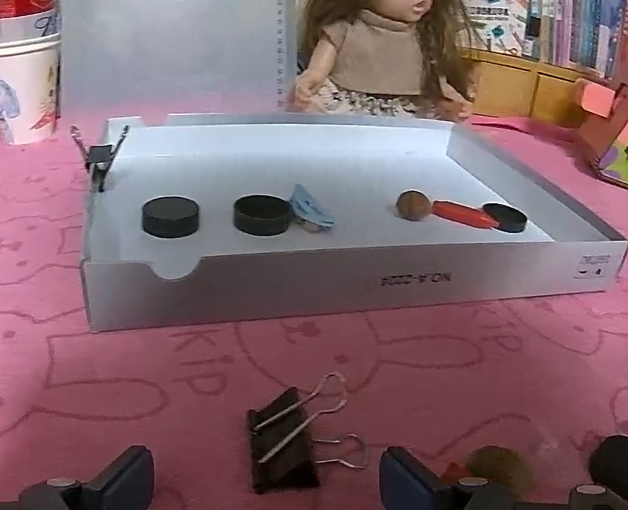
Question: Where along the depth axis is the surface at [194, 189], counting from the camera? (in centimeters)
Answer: 35.2 cm

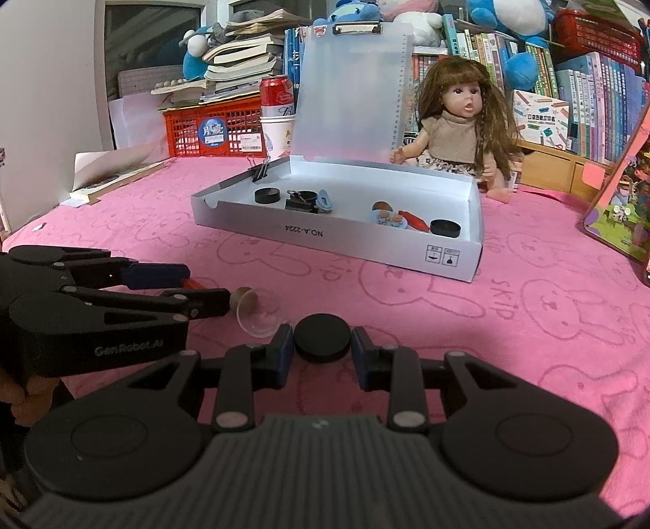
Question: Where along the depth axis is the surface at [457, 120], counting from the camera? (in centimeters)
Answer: 42.1 cm

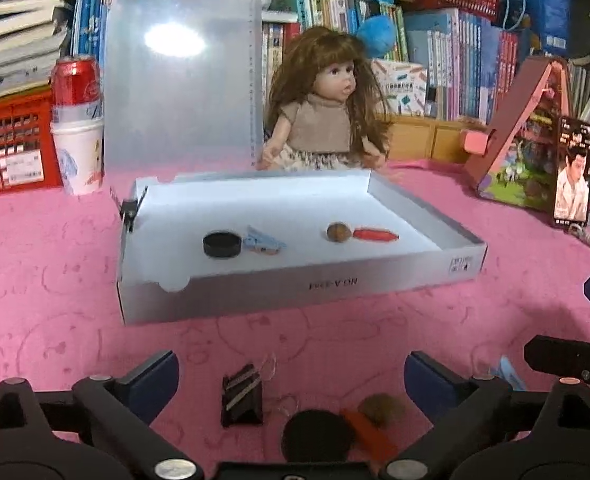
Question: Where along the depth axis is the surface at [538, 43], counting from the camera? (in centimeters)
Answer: 68.3 cm

